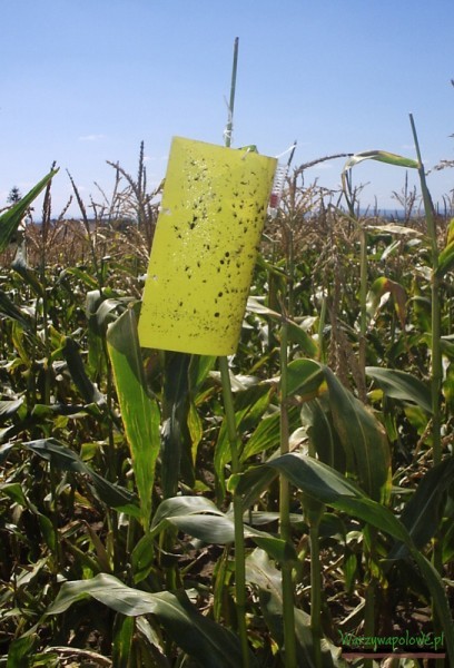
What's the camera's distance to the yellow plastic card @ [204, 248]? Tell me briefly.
Relative to the camera, the yellow plastic card @ [204, 248] sits at a depth of 1162 millimetres.

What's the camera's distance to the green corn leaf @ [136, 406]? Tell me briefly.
Relative to the camera, the green corn leaf @ [136, 406] sits at a depth of 1374 millimetres.

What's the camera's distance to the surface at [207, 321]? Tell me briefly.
Relative to the camera, the surface at [207, 321] sits at a depth of 1181 millimetres.

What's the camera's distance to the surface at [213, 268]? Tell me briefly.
Relative to the camera, the surface at [213, 268] sits at a depth of 1168 millimetres.

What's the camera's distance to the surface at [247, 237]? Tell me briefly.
Relative to the camera, the surface at [247, 237] sits at a depth of 1172 millimetres.

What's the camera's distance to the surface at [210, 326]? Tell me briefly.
Relative to the camera, the surface at [210, 326] sits at a depth of 1183 millimetres.

